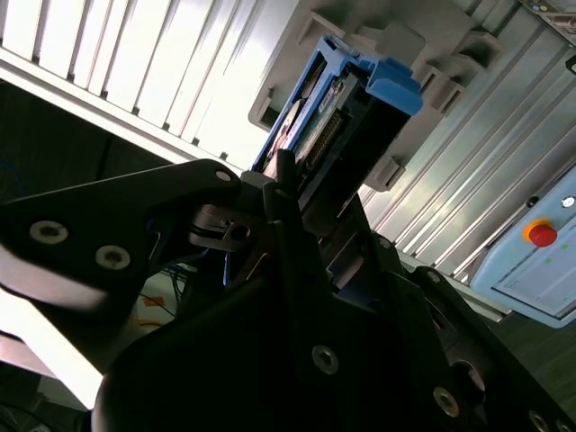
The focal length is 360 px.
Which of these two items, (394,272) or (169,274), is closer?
(394,272)

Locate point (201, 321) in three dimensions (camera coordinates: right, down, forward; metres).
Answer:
(-0.017, 0.021, 0.071)

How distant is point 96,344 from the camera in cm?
6.7

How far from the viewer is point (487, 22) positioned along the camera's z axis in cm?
38.1

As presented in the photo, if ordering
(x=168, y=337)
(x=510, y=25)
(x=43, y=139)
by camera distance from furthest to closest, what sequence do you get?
(x=43, y=139) → (x=510, y=25) → (x=168, y=337)

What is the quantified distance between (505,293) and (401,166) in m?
0.27

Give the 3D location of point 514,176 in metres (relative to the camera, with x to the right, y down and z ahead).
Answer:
(0.304, -0.050, 0.472)

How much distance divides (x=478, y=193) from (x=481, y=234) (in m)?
0.07

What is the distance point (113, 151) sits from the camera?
129.9 cm

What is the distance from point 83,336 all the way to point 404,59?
0.28 m

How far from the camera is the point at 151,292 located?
147.9 cm

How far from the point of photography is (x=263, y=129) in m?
0.43

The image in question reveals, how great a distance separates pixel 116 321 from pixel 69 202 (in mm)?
28

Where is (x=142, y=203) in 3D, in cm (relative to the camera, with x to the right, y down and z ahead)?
(-3.5, -0.2, 8.6)

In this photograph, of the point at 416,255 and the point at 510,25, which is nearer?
the point at 510,25

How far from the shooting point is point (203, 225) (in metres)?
0.11

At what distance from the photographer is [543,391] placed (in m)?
0.09

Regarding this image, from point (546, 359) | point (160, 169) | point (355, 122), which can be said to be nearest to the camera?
point (160, 169)

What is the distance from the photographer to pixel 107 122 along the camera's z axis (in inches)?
17.23

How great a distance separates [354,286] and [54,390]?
2263 mm

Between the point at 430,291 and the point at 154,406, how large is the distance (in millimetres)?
92

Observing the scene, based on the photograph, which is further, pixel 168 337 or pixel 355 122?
pixel 355 122

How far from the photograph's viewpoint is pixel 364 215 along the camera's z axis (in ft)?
0.47
